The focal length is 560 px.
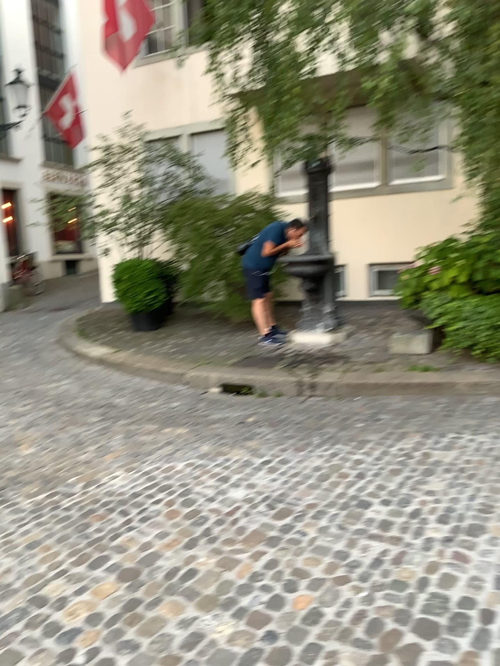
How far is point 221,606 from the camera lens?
2.23 m

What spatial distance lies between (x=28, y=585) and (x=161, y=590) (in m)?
0.61

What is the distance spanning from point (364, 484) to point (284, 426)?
3.85ft

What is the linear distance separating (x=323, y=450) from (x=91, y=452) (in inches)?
63.5

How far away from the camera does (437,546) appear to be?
252 centimetres

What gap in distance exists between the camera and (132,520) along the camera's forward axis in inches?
116

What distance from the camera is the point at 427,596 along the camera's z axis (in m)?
2.20

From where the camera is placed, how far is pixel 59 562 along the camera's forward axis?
2611mm

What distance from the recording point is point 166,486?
3.31 m

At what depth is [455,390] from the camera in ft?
15.9

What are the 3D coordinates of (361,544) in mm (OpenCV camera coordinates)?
(516, 991, 2586)

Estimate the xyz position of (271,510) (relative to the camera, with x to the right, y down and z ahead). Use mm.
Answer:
(106, 956, 2965)

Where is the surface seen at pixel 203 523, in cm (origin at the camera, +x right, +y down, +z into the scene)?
(-25, 99, 288)

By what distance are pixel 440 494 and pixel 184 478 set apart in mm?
1485

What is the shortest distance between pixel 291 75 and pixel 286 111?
18.5 inches

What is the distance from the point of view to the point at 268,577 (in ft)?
7.84

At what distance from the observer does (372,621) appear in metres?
2.08
